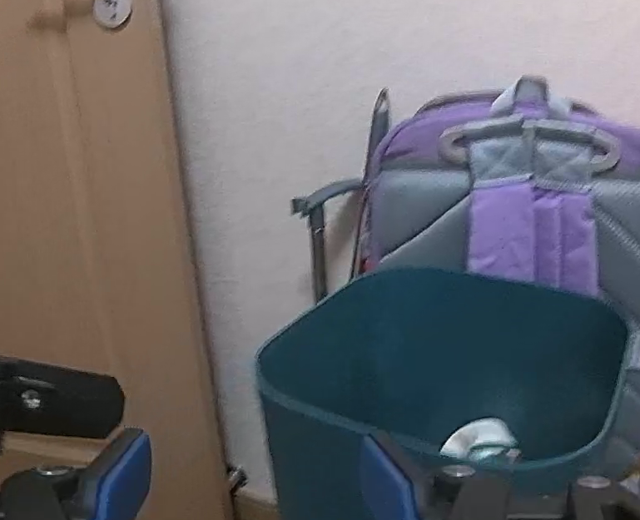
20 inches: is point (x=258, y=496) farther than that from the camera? yes
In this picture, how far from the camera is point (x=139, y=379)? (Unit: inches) ~35.8 inches
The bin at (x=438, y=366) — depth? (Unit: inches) ~20.4 inches
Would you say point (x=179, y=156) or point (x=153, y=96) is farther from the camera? point (x=179, y=156)
